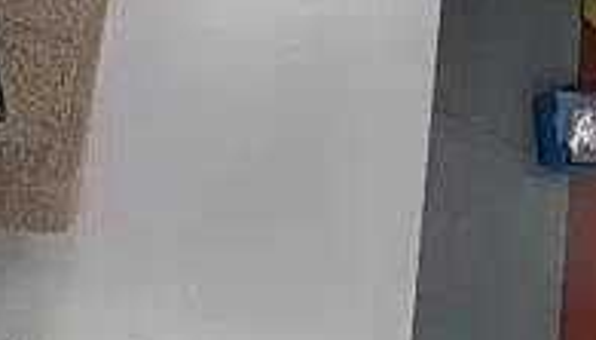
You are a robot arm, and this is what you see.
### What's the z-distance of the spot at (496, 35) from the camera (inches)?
71.2

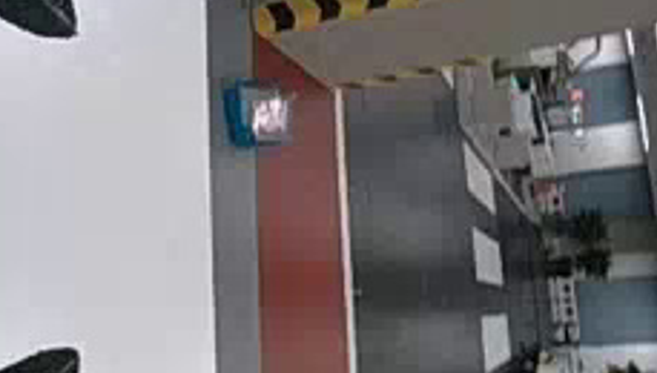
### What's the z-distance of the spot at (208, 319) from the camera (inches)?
19.5

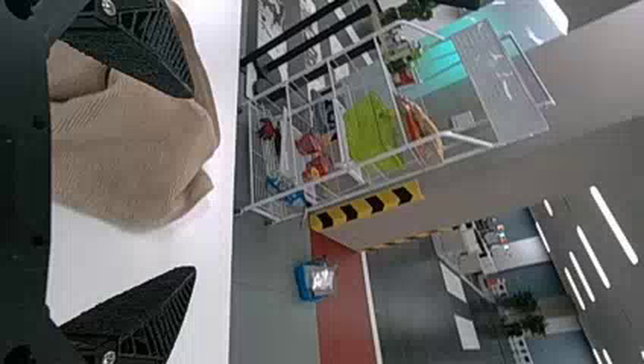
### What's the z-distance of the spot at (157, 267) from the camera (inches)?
13.9

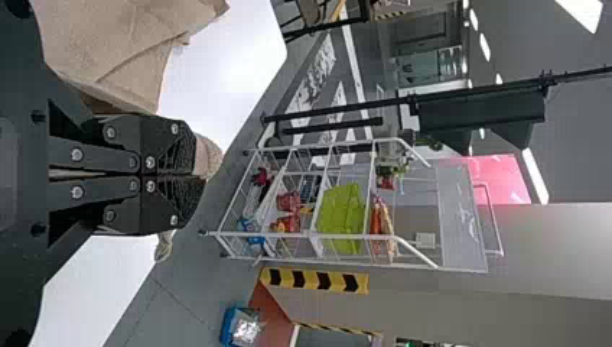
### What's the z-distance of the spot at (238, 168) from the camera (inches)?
84.8

